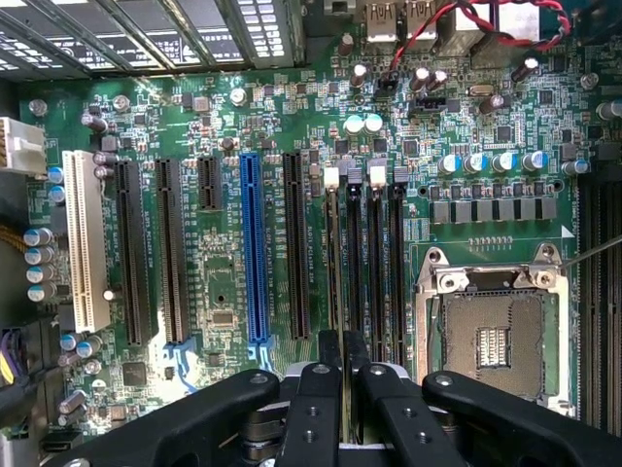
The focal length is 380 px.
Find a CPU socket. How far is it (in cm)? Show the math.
Position in the image: (491, 341)
Edge pixels: (415, 334), (568, 328)
Apparent size = √((568 − 415)² + (334 − 328)²) = 153 px
True size ≈ 7.7 cm
Distance = focal length × true size ÷ apparent size = 380 × 7.7 ÷ 153 = 19.1 cm
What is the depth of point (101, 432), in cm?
19.9
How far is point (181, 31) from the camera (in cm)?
15.2
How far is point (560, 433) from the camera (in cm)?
7.8
